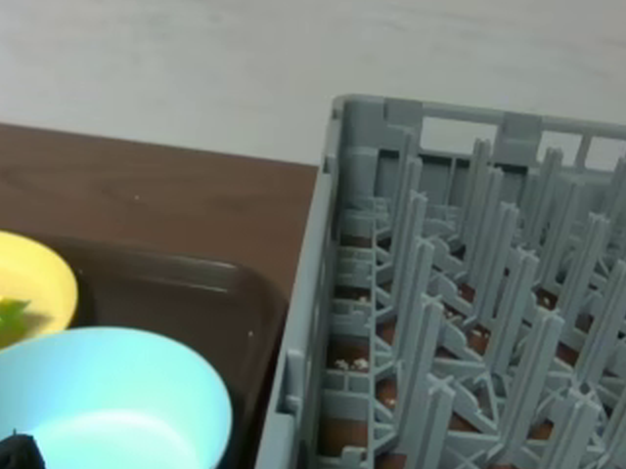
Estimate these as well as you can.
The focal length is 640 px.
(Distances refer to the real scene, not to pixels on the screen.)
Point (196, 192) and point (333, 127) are 16 cm apart.
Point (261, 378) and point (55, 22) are 41 cm apart.
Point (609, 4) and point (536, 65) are 7 cm apart.
